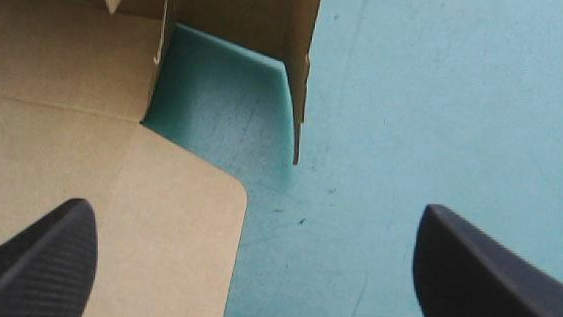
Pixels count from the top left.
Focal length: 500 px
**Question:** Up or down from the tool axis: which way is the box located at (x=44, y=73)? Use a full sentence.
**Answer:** To aim directly at the box located at (x=44, y=73), the end effector must shift, in its own frame, down.

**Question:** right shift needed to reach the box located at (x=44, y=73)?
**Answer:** No

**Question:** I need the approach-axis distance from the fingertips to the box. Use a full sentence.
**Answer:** Depth-wise, along the approach, the box lies in front of the fingers by 0.291 m.

